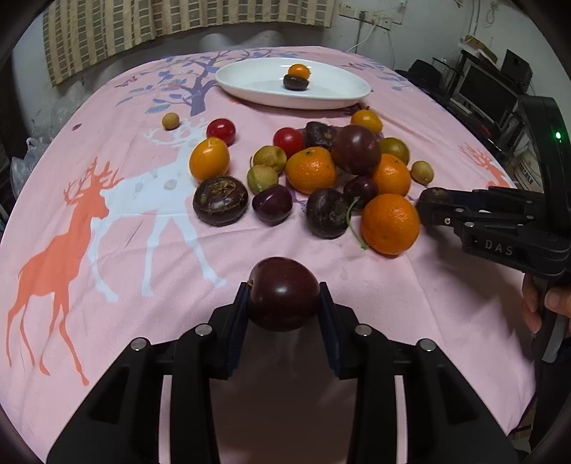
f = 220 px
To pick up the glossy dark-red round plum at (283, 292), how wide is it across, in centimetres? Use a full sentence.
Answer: The physical width of the glossy dark-red round plum at (283, 292) comes out to 3.3 centimetres.
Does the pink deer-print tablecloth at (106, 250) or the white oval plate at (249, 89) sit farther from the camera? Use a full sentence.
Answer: Between the pink deer-print tablecloth at (106, 250) and the white oval plate at (249, 89), the object deeper in the scene is the white oval plate.
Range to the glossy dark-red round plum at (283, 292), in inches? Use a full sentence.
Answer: The glossy dark-red round plum at (283, 292) sits 3.7 inches from the camera.
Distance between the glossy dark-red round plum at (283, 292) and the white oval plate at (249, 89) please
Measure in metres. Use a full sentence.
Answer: The direct distance between the glossy dark-red round plum at (283, 292) and the white oval plate at (249, 89) works out to 0.243 metres.
